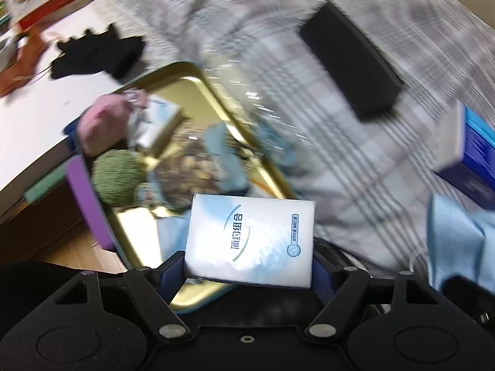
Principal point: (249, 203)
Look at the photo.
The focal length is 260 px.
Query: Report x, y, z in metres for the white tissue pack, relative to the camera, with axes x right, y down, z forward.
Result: [0.001, 0.024, 0.130]
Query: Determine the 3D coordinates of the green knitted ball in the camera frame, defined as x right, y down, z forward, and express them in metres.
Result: [-0.143, -0.019, 0.252]
